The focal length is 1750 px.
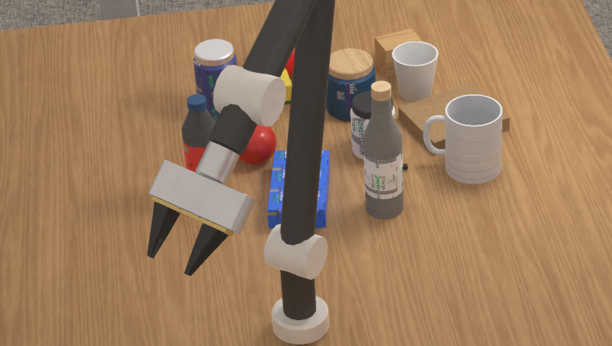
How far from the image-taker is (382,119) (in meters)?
2.651

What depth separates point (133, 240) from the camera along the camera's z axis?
8.976 ft

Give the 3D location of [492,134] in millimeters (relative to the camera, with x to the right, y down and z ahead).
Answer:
(295, -61, 2763)

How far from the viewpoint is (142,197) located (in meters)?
2.826

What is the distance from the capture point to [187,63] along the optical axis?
3145 mm

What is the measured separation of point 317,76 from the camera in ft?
7.670

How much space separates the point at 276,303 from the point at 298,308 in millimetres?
56

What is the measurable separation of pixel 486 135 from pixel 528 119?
21.4 cm

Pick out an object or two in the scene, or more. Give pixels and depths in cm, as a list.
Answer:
- mug [470, 138]: 275.8 cm
- bottle [382, 157]: 267.6 cm

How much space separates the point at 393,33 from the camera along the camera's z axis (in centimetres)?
308.1

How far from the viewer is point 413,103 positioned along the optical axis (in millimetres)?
2958

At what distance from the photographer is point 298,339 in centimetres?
251.0

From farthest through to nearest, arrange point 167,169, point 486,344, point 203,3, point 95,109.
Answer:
1. point 203,3
2. point 95,109
3. point 486,344
4. point 167,169

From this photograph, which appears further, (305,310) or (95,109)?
(95,109)

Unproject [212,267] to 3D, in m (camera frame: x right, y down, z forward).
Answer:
(-0.143, 0.144, 2.673)

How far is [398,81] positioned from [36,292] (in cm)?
74.9

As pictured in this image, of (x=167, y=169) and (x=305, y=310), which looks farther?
(x=305, y=310)

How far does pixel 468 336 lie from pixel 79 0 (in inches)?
112.16
